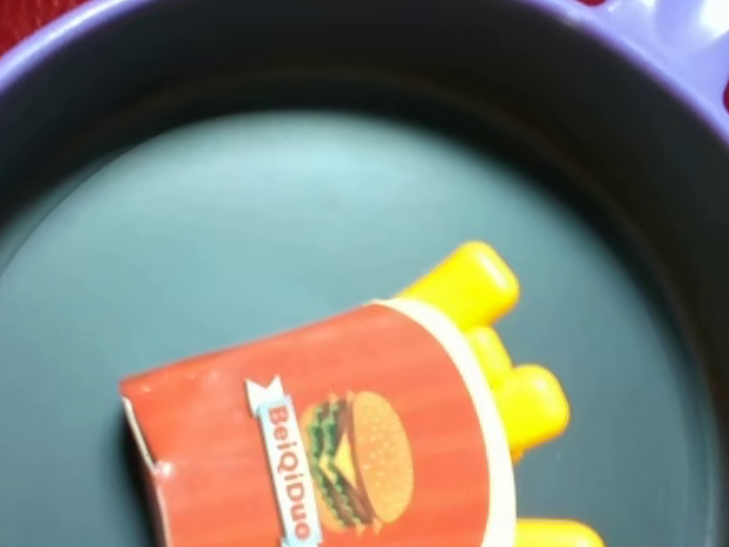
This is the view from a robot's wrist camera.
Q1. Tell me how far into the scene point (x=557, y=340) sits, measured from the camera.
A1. 18.1 cm

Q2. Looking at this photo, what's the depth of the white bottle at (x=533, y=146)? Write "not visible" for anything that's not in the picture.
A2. not visible

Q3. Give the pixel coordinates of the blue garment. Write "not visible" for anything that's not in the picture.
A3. not visible

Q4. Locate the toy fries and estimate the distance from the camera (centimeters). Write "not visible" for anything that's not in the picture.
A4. (x=340, y=499), 13.4 cm

